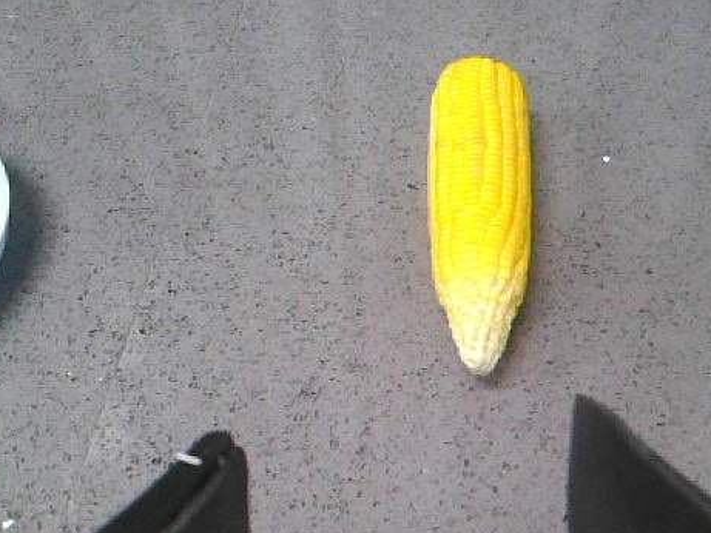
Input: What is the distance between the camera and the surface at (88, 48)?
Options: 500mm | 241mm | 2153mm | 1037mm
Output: 500mm
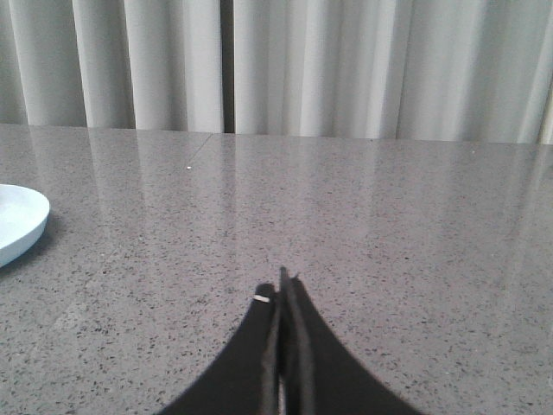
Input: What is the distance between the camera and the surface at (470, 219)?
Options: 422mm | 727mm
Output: 422mm
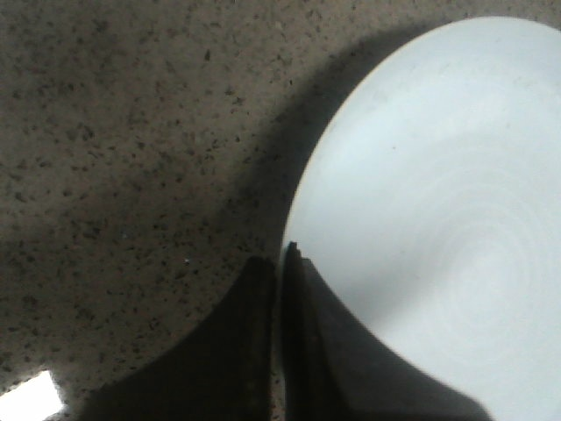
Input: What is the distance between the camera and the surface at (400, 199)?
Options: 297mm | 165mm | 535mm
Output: 165mm
